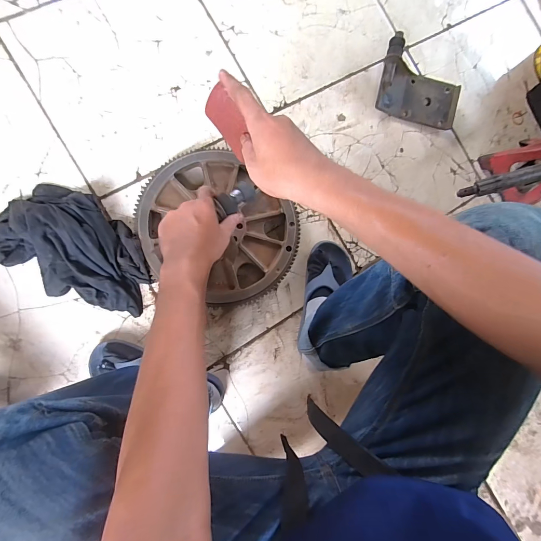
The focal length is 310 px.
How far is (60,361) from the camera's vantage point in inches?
23.60

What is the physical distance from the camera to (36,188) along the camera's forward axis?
62.0 centimetres

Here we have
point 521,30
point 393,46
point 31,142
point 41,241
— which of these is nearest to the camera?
point 41,241

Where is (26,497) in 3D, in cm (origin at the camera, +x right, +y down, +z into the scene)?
(-14.7, 13.8, 19.0)

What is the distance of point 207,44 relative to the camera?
0.688 meters

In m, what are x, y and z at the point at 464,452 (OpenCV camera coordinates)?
(0.196, 0.184, 0.307)

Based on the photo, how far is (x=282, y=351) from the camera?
66.5 centimetres

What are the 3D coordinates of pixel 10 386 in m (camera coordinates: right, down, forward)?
(-0.477, 0.214, 0.582)

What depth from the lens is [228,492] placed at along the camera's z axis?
299mm

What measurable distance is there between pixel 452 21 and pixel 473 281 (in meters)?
0.907

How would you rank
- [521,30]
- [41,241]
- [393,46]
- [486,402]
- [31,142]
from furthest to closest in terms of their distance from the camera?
1. [521,30]
2. [393,46]
3. [31,142]
4. [41,241]
5. [486,402]

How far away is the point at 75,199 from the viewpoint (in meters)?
0.576

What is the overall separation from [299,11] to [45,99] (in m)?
0.580

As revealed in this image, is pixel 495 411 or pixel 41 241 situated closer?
pixel 495 411

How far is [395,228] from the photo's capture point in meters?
0.241

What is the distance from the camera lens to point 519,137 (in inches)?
31.65

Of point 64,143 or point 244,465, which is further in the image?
point 64,143

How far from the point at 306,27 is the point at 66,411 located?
0.855m

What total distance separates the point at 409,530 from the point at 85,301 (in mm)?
618

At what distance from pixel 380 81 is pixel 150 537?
87.3cm

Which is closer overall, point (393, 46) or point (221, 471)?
point (221, 471)

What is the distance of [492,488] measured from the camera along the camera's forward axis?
2.281 feet

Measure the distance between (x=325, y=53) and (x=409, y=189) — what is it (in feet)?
1.213
